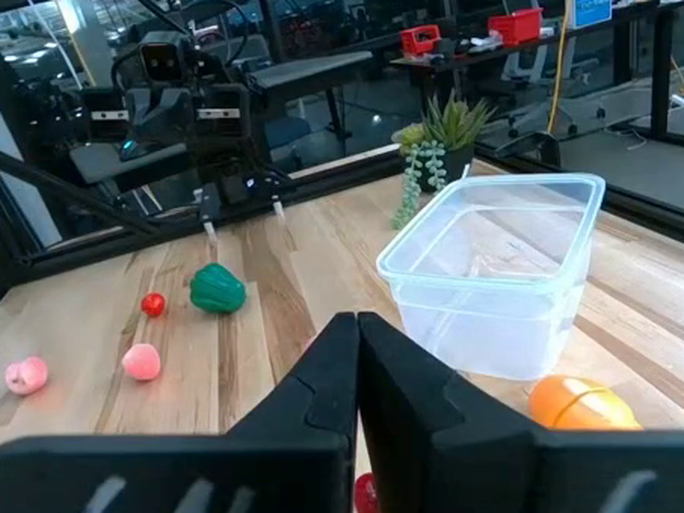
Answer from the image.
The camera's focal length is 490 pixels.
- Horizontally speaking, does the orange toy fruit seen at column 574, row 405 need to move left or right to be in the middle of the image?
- Left.
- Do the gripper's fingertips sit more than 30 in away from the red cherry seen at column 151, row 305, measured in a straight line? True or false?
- False.
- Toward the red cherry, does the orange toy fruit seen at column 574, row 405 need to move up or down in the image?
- Up.
